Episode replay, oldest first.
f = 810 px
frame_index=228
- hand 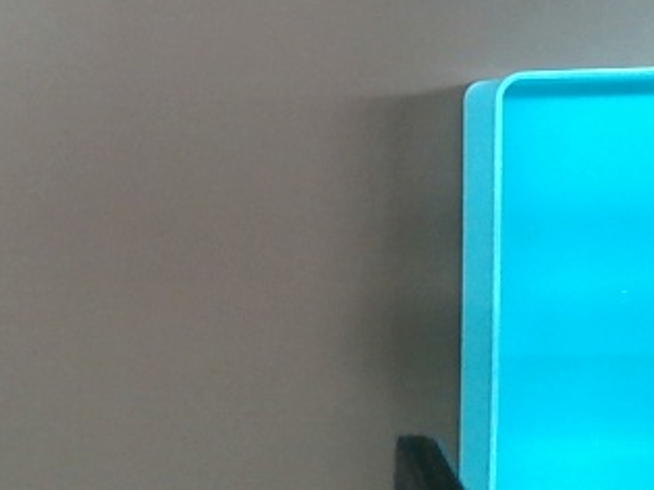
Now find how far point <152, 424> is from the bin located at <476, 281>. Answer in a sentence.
I get 24.9 cm.
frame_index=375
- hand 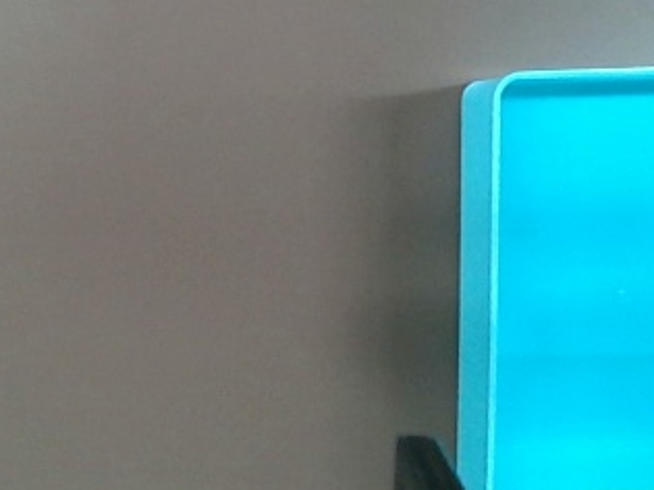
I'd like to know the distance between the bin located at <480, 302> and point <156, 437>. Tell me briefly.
Roughly 24.9 cm.
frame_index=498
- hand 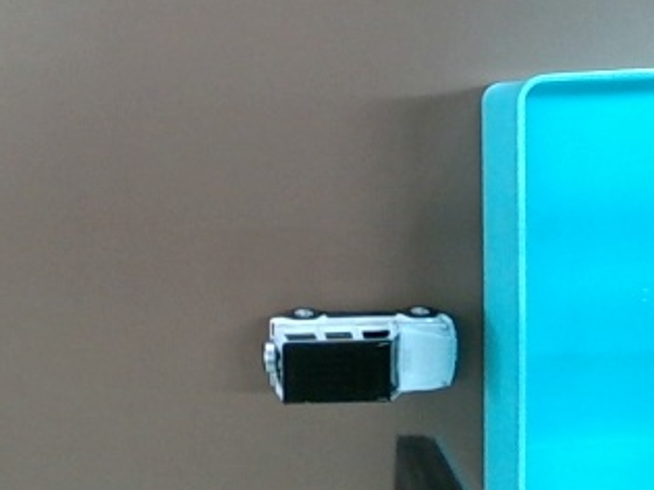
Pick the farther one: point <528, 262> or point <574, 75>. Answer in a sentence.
My answer is point <528, 262>.
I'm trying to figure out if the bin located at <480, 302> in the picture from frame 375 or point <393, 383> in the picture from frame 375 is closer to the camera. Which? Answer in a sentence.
The bin located at <480, 302> in the picture from frame 375 sits closer.
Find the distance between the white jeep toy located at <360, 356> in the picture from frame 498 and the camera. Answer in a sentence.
Its depth is about 53.6 cm.
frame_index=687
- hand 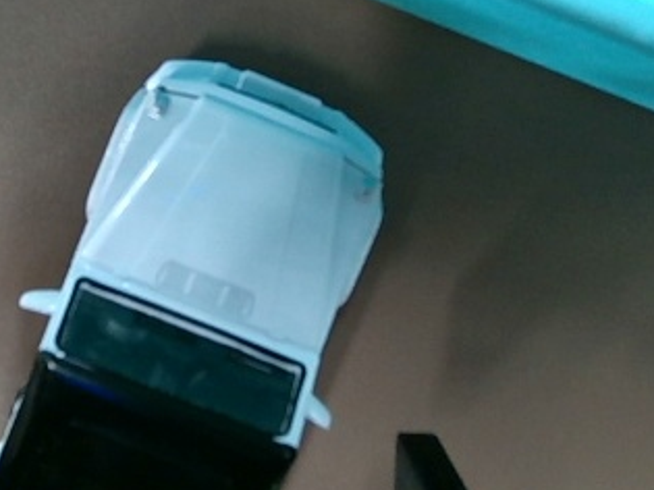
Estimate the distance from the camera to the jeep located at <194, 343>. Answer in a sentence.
Its depth is about 13.4 cm.
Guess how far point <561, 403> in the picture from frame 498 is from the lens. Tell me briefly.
Approximately 61.2 cm.
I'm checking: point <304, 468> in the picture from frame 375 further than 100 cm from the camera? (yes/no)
no
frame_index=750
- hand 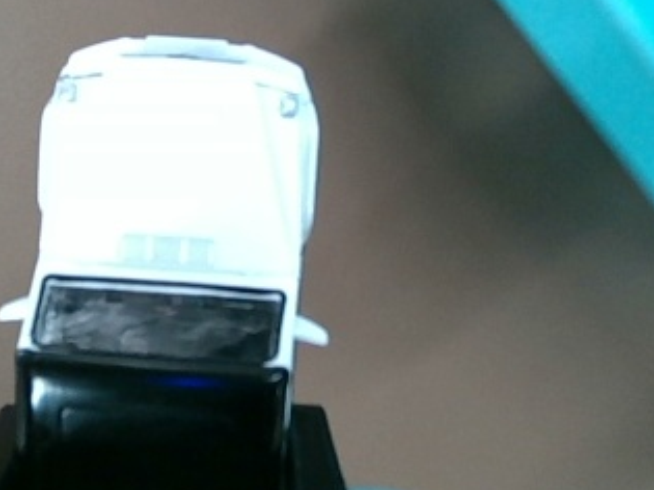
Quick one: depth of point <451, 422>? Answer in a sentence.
Point <451, 422> sits about 33.7 cm away.
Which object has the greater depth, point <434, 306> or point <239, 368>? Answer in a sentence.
The farther one is point <434, 306>.
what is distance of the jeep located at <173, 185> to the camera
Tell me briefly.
13.4 cm, roughly.
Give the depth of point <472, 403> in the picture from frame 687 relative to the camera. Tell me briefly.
About 18.5 cm.
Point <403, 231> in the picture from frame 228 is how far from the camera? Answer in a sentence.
That's 56.8 cm.
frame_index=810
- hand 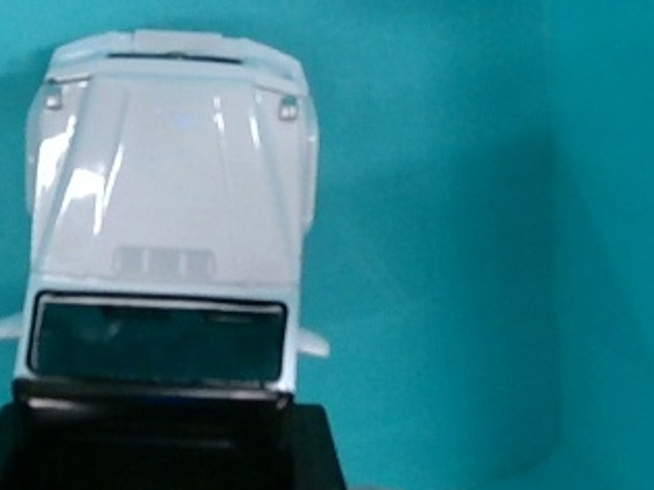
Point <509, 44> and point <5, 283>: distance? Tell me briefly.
roughly 12.7 cm
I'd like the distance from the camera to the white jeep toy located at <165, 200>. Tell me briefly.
13.2 cm.
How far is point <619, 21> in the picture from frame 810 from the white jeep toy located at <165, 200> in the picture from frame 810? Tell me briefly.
Close to 10.2 cm.
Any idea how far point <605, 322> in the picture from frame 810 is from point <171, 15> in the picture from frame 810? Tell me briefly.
Roughly 12.9 cm in a straight line.
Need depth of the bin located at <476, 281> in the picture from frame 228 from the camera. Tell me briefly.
Close to 52.8 cm.
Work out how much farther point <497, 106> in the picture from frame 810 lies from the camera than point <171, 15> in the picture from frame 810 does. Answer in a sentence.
That's about 3.5 cm.
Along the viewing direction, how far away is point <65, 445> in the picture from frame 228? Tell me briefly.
Depth: 57.8 cm.
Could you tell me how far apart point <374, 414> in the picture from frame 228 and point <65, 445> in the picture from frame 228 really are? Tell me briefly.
About 22.3 cm.
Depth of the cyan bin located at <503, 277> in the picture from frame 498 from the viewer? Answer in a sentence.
It's 52.5 cm away.
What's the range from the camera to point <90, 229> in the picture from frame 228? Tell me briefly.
Depth: 54.3 cm.
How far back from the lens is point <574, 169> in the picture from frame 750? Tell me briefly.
31.8 cm.
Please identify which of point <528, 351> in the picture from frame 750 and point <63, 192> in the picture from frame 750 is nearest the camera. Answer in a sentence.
The closer one is point <63, 192> in the picture from frame 750.
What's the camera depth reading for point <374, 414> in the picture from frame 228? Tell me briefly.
Estimated at 59.7 cm.
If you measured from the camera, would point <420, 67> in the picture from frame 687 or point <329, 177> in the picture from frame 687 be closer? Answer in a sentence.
Point <329, 177> in the picture from frame 687 sits closer.
